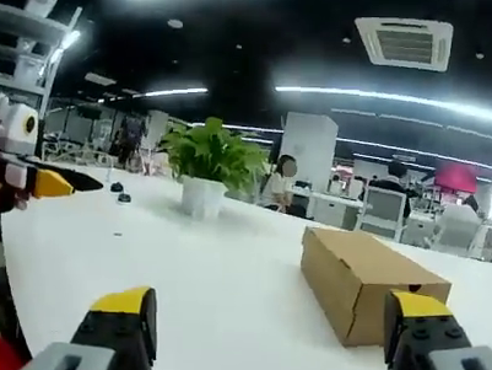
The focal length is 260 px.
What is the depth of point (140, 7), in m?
2.391
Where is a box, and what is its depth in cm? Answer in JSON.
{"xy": [349, 267], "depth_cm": 31.4}
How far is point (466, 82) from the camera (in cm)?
238.7
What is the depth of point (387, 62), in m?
2.536
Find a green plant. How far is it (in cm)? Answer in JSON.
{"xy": [205, 150], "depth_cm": 78.4}
